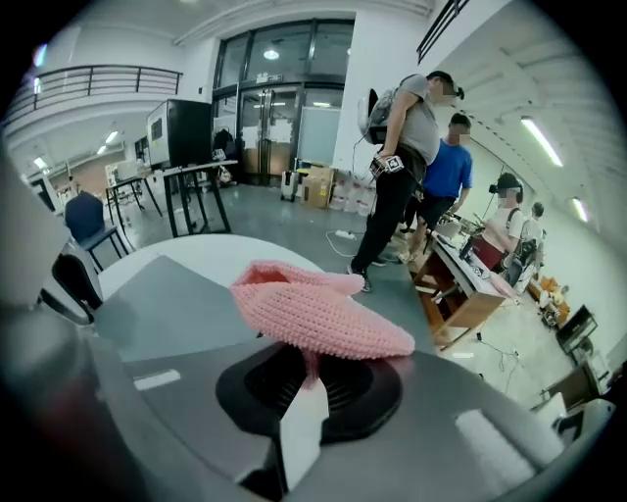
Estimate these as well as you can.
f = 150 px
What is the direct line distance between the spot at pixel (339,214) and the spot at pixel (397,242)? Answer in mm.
Roughly 1078 millimeters in a straight line.
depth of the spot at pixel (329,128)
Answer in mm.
Maybe 2630 millimeters.
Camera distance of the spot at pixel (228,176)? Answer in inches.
Close to 128.3 inches.
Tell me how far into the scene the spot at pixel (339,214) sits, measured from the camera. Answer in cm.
I'd say 252.2 centimeters.
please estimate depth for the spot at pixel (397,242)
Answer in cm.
The spot at pixel (397,242) sits about 198.3 centimeters away.
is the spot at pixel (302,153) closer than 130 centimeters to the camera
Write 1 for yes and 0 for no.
0
